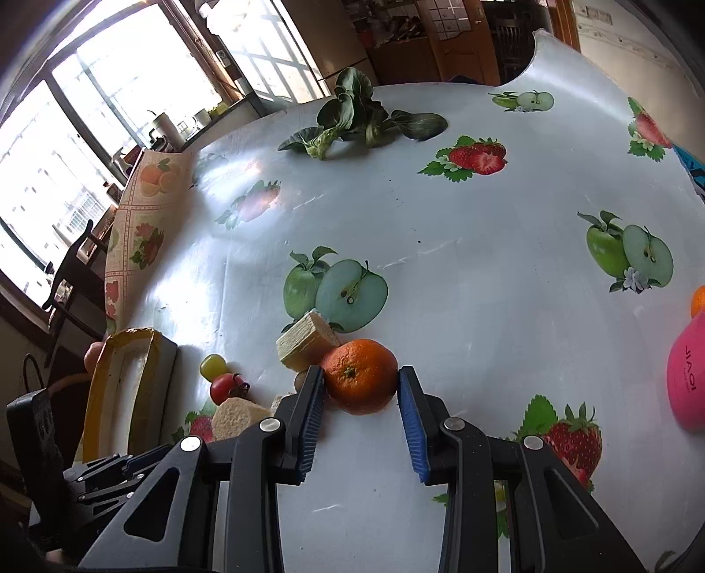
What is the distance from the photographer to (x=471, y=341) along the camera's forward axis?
156 mm

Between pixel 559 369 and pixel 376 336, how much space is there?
12.3cm

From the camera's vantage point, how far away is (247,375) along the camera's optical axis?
0.21 metres

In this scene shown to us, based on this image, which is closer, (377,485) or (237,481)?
(237,481)

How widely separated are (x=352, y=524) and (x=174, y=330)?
294mm

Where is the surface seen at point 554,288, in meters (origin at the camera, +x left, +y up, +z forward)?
(-0.130, 0.010, 0.147)

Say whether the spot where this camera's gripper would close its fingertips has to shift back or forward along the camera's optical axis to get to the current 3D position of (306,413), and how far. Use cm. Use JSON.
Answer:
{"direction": "back", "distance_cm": 4.2}

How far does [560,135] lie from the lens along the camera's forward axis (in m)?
0.20

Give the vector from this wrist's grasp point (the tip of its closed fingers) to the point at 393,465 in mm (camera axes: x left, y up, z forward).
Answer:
(-19, -56, 6)

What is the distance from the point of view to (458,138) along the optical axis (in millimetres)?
243

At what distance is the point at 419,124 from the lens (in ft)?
0.88

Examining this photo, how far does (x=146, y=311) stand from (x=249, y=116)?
1.56 meters

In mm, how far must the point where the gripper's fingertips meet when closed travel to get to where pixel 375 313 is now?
73

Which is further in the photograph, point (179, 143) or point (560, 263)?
point (179, 143)

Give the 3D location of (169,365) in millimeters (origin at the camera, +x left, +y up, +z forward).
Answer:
(216, -71, 249)

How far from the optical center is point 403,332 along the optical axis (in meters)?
0.18

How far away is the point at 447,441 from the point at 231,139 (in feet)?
1.70

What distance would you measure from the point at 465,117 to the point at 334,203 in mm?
202

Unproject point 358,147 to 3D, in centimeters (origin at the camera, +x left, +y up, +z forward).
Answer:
(0.1, 18.8, 28.9)

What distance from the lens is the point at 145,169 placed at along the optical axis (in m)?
0.35

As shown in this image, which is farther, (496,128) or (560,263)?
(496,128)

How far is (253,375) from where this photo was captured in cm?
20.9

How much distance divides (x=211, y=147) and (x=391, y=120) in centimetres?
34.2

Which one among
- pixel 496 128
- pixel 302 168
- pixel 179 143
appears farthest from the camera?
pixel 179 143

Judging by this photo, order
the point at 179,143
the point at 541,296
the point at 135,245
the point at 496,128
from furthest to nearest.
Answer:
the point at 179,143 > the point at 135,245 > the point at 496,128 > the point at 541,296

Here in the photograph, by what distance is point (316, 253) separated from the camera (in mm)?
236

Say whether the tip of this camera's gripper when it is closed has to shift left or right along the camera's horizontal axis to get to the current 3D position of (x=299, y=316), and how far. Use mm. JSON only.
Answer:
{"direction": "left", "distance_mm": 50}
